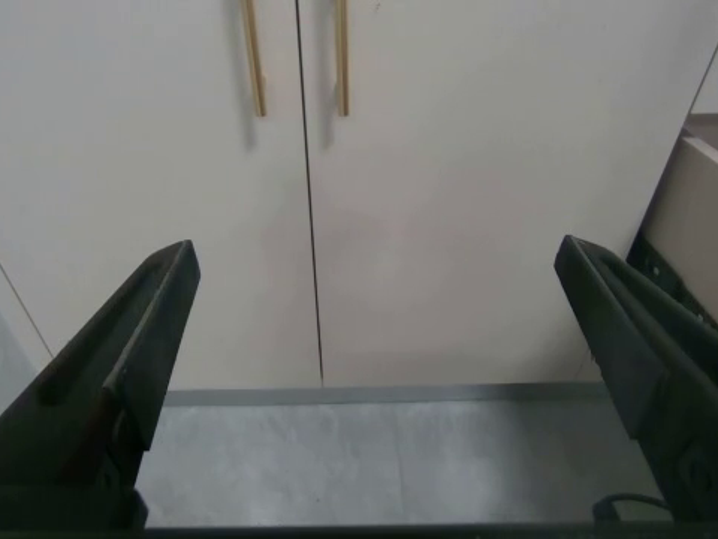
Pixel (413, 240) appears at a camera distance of 61 cm.
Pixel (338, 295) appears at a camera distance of 66 cm.
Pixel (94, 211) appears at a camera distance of 55 cm.
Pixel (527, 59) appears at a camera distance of 48 cm.
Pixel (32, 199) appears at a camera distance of 54 cm.
